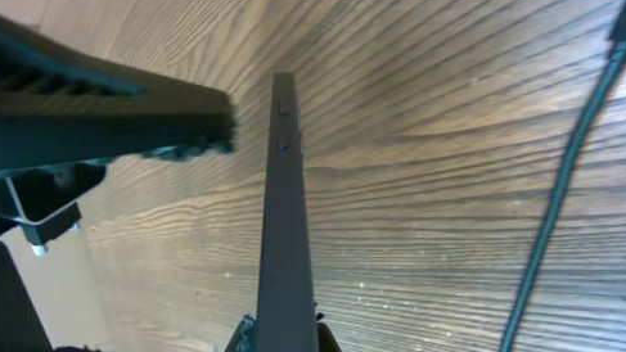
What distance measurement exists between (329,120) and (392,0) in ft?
0.250

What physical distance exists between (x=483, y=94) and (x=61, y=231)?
186 millimetres

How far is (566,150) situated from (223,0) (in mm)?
257

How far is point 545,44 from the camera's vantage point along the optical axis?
166mm

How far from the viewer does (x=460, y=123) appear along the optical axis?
7.75 inches

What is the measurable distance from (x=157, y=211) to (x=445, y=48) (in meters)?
0.399

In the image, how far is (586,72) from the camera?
15.8cm

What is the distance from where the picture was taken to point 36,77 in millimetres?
86

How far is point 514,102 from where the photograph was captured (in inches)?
7.02

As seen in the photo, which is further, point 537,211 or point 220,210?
point 220,210

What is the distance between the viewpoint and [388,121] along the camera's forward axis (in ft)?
0.742

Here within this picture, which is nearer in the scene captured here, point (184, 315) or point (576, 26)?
point (576, 26)

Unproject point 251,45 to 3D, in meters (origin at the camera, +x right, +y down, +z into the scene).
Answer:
(-0.045, -0.093, 0.302)

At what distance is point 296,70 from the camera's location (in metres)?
0.272

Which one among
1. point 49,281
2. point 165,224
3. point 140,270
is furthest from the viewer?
point 49,281

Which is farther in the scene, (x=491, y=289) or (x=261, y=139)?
(x=261, y=139)

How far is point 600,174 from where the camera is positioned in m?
0.160

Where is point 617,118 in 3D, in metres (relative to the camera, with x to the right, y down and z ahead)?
(0.110, -0.020, 0.154)

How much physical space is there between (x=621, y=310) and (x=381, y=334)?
0.131 m

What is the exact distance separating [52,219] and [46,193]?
1.1 centimetres

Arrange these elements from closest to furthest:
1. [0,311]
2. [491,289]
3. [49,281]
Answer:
[0,311] < [491,289] < [49,281]

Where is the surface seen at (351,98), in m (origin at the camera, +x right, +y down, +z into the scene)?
(0.022, -0.044, 0.242)

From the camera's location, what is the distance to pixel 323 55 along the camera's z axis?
25.3cm
